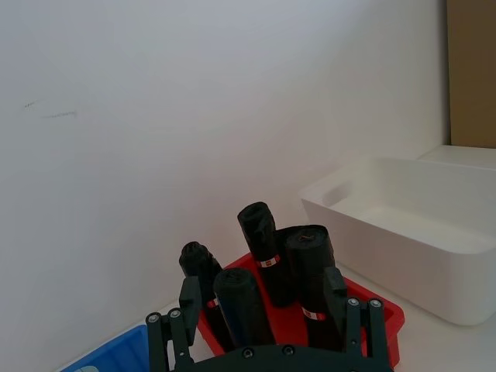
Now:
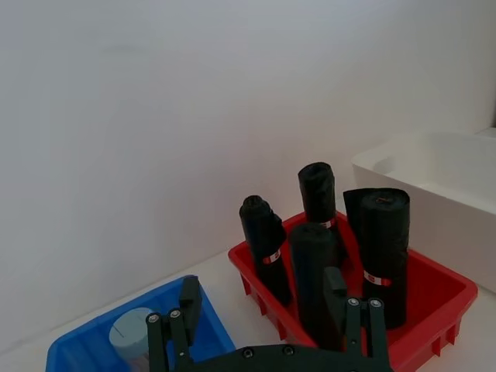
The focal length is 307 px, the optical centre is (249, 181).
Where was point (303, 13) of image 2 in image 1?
[238, 63]
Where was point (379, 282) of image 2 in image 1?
[315, 317]
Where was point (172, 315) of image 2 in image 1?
on the gripper
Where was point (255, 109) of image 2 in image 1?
[202, 155]
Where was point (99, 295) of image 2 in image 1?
[58, 354]
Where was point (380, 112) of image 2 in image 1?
[329, 143]
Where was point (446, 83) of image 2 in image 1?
[389, 109]
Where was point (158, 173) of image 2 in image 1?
[110, 225]
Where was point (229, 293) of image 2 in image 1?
hidden
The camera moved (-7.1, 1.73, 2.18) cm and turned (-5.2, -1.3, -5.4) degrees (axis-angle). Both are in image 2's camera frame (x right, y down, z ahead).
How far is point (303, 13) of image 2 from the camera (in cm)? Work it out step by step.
Same point in image 1: (238, 63)
Lens distortion: small
Without the rotation = (238, 63) rotated by (5.2, 1.3, 5.4) degrees = (258, 30)
Parallax in x = 258 - 303 = -45 px
Pixels from centre = 258 - 249 = 9 px
Depth = (focal length × move right - pixels from centre × move ahead) / parallax = (307 × (-7.1) - 9 × 2.18) / (-45) = (-2179.7 - 19.62) / (-45) = -2199.32 / (-45) = 48.9 cm
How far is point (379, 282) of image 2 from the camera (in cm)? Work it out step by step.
Same point in image 1: (315, 317)
Lens distortion: small
Without the rotation = (315, 317) rotated by (5.2, 1.3, 5.4) degrees = (308, 291)
Parallax in x = 308 - 379 = -71 px
Pixels from centre = 308 - 249 = 59 px
Depth = (focal length × move right - pixels from centre × move ahead) / parallax = (307 × (-7.1) - 59 × 2.18) / (-71) = (-2179.7 - 128.62) / (-71) = -2308.32 / (-71) = 32.5 cm
